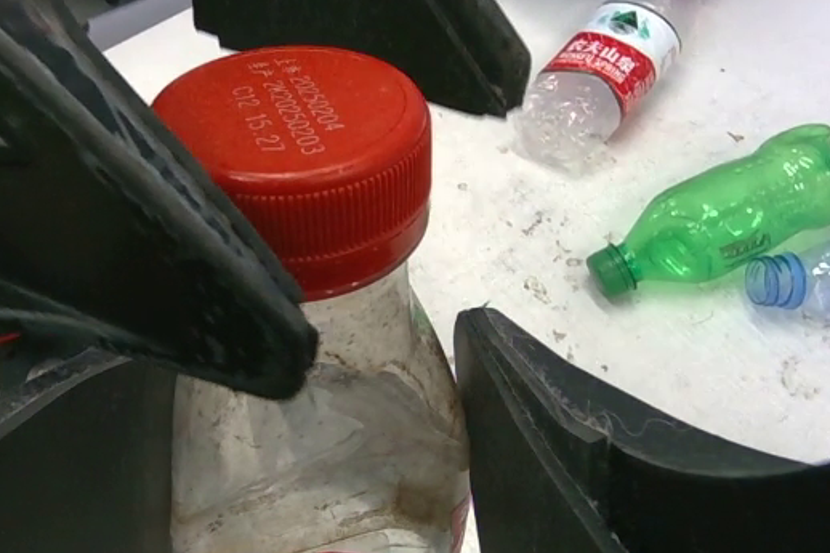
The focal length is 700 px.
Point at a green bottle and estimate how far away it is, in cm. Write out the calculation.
Pixel: (787, 189)
Edges: (706, 172), (748, 256)
Span in pixels = sqrt((748 - 706)**2 + (256 - 172)**2) = 94 px
True span ~ 5.5 cm
Depth = focal length * true span / span in pixels = 700 * 5.5 / 94 = 41.0 cm
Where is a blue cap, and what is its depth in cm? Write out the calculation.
Pixel: (777, 274)
Edges: (776, 255), (776, 306)
Span in pixels = 306 - 255 = 51 px
True span ~ 2.9 cm
Depth = focal length * true span / span in pixels = 700 * 2.9 / 51 = 39.8 cm
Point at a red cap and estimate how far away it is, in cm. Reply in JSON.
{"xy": [302, 121], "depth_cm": 8.7}
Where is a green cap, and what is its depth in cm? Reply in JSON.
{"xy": [608, 265], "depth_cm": 42.3}
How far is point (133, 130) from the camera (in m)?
0.06
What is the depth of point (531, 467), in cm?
8.8
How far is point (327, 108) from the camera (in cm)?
8.9
